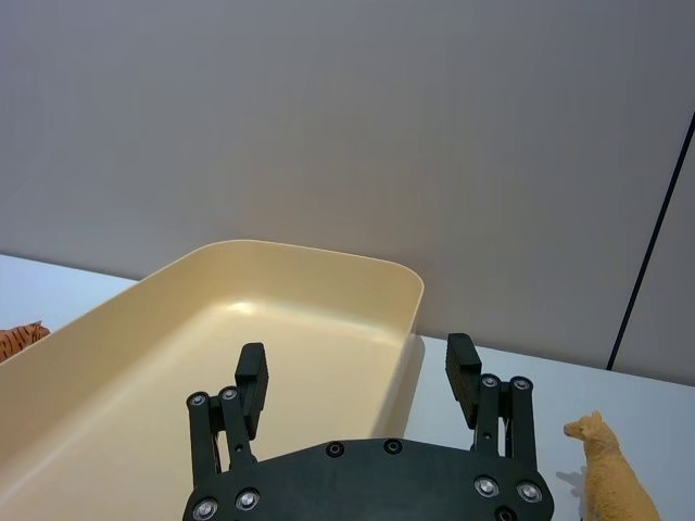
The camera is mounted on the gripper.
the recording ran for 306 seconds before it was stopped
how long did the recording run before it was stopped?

it ran for 306 seconds.

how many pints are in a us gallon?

8 pints

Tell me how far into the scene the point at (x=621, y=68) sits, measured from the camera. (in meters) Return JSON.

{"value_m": 0.310}

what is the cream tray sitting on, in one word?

table

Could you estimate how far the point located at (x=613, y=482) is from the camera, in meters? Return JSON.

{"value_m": 0.241}

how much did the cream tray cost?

can't tell from the photo

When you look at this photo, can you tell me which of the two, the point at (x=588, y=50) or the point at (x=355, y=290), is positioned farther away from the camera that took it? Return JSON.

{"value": "point at (x=355, y=290)"}

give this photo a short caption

robot gripper by a plastic tray

